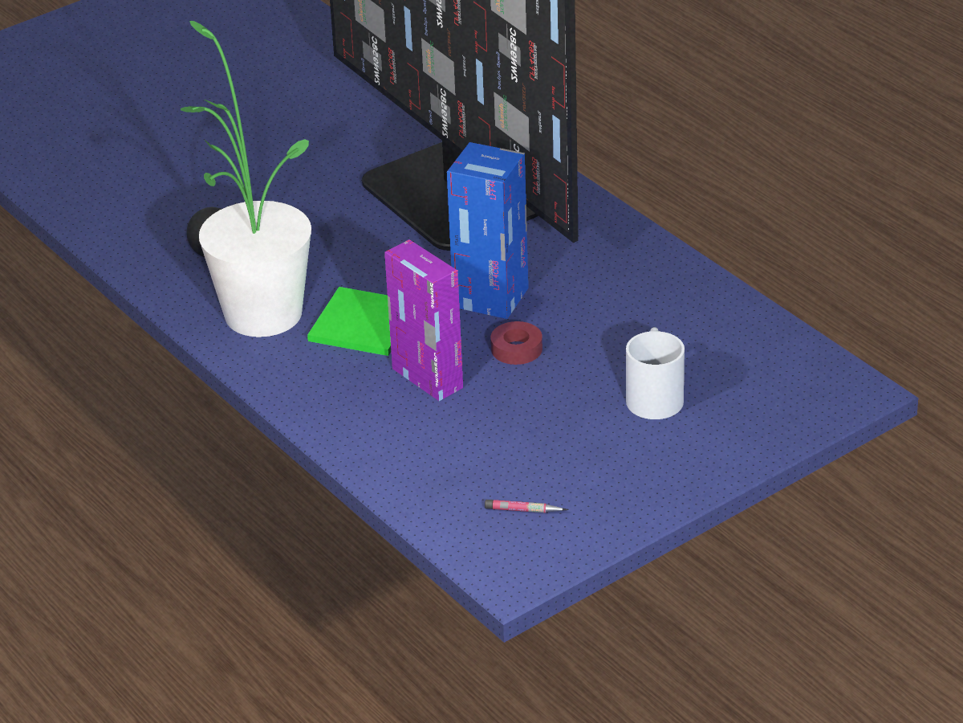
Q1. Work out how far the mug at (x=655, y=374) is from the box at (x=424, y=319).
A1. approx 0.28 m

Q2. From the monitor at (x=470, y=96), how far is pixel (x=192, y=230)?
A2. About 0.40 m, straight-line.

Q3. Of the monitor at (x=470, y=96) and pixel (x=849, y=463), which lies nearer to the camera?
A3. The monitor at (x=470, y=96), by the look of it.

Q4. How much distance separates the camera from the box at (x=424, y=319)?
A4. The box at (x=424, y=319) sits about 3.20 m away.

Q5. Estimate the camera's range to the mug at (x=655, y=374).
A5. The depth is 3.18 m.

